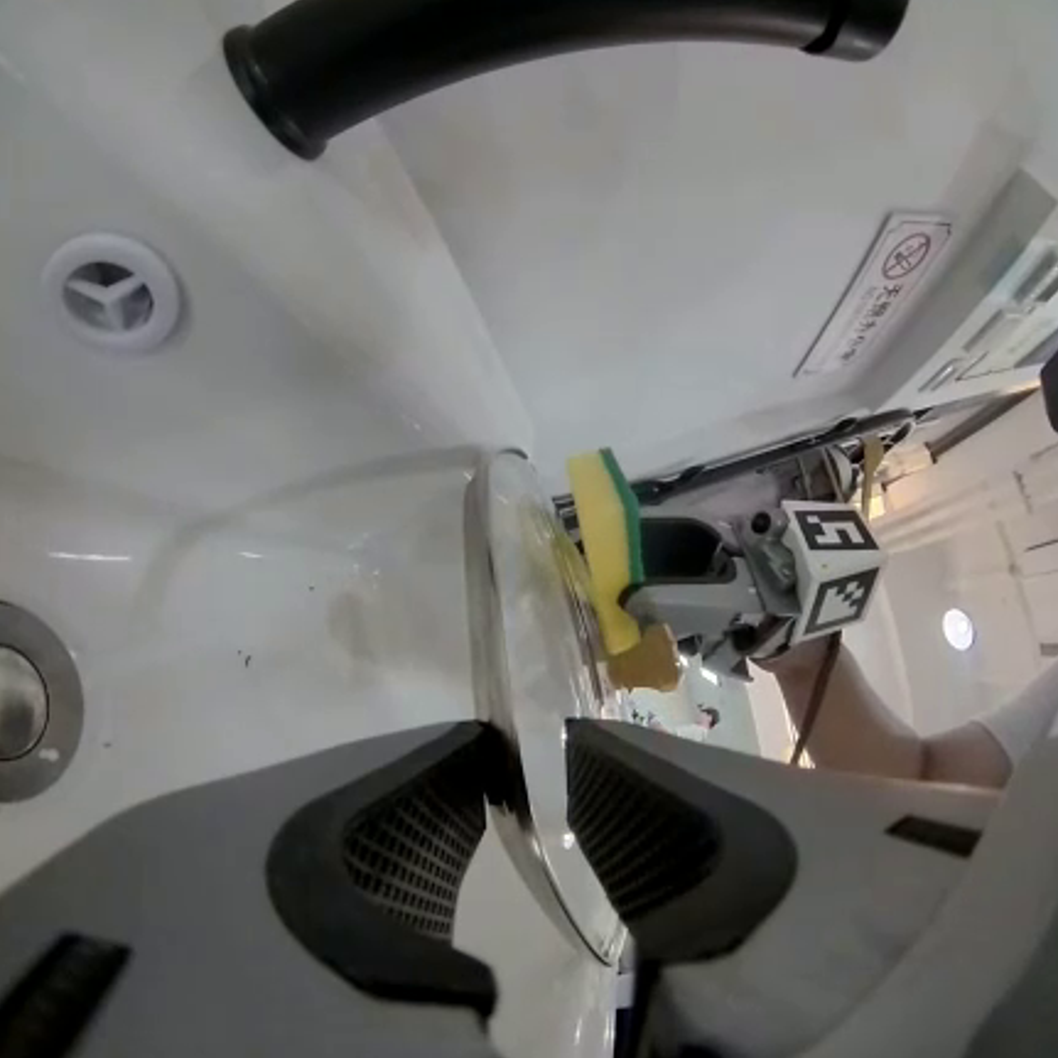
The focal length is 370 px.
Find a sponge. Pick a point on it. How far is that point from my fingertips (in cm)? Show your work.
Where the fingertips would meet: pixel (546, 703), depth ≈ 11.0 cm
Sponge: pixel (605, 499), depth ≈ 20.6 cm
Ahead = object depth - fingertip depth = 20.6 - 11.0 = 9.6 cm
Right of the fingertips ≈ 4.0 cm
Down from the fingertips ≈ -7.3 cm
Total distance = sqrt(ahead^2 + right^2 + down^2) = sqrt(9.6^2 + 4.0^2 + (-7.3)^2) = 12.7 cm
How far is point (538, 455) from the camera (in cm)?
45.0
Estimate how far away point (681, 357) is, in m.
0.333
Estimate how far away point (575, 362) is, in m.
0.310
